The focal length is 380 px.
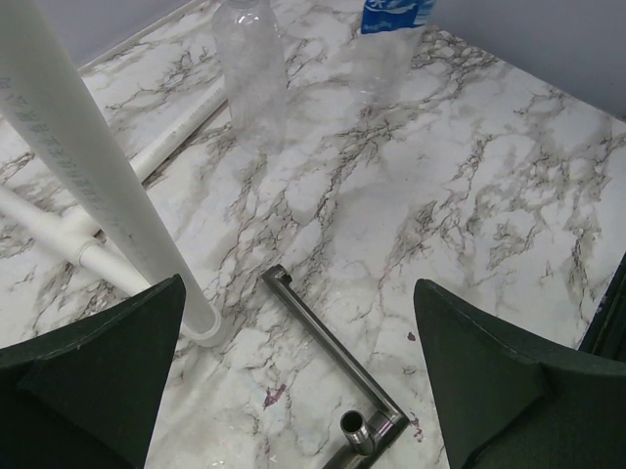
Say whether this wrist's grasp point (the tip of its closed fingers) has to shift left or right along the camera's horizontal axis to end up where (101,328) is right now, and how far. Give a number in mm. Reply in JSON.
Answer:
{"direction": "left", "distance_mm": 46}

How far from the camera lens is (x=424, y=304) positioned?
13.6 cm

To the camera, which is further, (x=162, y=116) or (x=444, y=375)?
(x=162, y=116)

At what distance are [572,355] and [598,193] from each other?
511mm

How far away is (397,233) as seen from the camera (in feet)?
1.449

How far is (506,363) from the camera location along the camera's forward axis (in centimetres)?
7.7

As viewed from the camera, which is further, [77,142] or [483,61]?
[483,61]

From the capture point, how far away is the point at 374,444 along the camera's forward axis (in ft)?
1.042

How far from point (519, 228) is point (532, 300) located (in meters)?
0.090

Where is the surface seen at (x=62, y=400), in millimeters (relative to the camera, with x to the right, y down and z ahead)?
(-52, 33, 78)

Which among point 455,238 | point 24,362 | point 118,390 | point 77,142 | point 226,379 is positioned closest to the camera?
point 24,362

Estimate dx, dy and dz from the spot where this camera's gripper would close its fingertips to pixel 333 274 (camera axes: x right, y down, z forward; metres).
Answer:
(0.025, 0.019, 0.266)

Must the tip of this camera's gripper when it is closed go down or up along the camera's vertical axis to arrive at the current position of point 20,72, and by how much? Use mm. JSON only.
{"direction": "up", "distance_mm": 62}

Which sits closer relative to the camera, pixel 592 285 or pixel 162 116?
pixel 592 285

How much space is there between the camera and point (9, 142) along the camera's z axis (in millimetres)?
478

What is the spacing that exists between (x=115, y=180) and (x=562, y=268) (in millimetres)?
459

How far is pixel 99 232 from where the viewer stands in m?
0.425

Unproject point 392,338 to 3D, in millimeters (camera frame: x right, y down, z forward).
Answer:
(77, 100, 385)

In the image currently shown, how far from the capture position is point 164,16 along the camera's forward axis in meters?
0.608

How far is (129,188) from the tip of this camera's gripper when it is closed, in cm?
8.1

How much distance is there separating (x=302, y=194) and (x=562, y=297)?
31.1 centimetres

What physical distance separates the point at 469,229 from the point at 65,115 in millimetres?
421

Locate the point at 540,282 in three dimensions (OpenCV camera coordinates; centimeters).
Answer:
(24.8, 4.8, 42.0)

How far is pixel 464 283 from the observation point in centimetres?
41.6

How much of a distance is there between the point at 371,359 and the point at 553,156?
36.9 centimetres

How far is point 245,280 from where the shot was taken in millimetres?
407

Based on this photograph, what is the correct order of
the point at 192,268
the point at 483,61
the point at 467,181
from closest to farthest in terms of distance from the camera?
the point at 192,268, the point at 467,181, the point at 483,61
